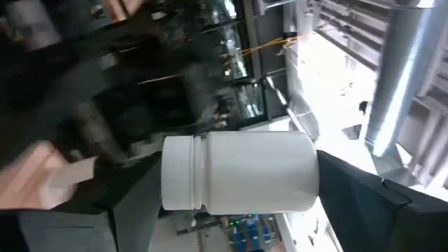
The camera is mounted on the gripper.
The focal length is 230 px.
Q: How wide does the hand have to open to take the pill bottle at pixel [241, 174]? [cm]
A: It measures about 3.8cm.
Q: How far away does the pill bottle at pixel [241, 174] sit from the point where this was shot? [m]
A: Its depth is about 0.097m.
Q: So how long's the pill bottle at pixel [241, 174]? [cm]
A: 6.8cm or so.
